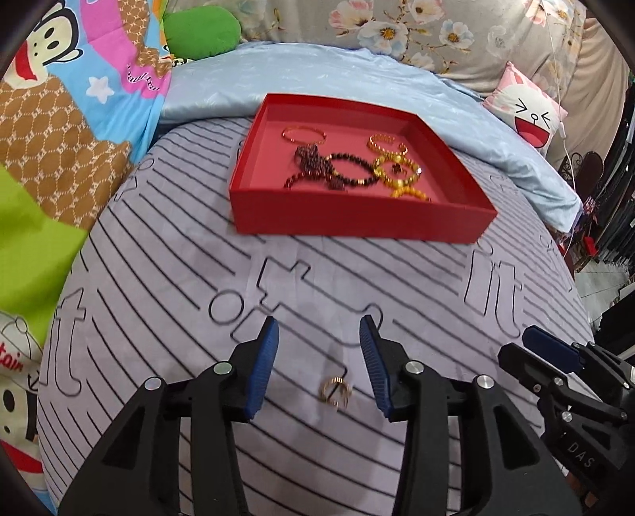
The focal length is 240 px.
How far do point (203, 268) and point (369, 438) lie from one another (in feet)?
0.545

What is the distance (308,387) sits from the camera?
0.440ft

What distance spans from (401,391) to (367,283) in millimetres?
117

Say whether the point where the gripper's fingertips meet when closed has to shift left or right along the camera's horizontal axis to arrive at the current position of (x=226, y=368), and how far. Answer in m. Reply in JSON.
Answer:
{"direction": "left", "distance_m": 0.032}

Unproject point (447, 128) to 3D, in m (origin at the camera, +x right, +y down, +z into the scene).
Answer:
(0.245, -0.244, 0.364)

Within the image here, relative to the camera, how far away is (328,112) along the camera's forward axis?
1.056ft

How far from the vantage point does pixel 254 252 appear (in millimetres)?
187

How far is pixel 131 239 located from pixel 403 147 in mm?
361

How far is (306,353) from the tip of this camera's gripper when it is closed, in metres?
0.032

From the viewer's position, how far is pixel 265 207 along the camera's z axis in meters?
0.171

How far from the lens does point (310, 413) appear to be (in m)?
0.125

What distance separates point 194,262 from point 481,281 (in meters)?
0.258

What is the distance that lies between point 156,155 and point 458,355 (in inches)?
15.68

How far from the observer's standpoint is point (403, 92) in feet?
1.522

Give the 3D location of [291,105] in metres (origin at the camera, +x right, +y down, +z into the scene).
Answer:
(-0.039, -0.225, 0.310)

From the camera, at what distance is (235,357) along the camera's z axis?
86mm

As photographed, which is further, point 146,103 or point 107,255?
point 146,103

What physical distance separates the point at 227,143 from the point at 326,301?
0.815ft

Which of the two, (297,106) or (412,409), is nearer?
(412,409)

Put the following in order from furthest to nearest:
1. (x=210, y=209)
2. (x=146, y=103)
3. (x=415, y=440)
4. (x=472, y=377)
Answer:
(x=146, y=103), (x=210, y=209), (x=472, y=377), (x=415, y=440)

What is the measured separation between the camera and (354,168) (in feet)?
0.894

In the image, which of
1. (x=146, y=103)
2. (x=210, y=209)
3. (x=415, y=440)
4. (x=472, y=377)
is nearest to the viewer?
(x=415, y=440)

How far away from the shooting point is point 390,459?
0.358 feet

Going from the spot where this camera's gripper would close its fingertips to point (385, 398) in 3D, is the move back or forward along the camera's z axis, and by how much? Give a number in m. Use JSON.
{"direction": "back", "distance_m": 0.063}

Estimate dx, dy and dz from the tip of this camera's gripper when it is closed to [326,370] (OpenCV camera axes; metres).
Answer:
(0.006, 0.036, 0.011)

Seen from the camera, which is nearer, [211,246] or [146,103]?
[211,246]

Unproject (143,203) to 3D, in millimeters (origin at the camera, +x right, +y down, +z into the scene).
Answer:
(-181, -56, 202)
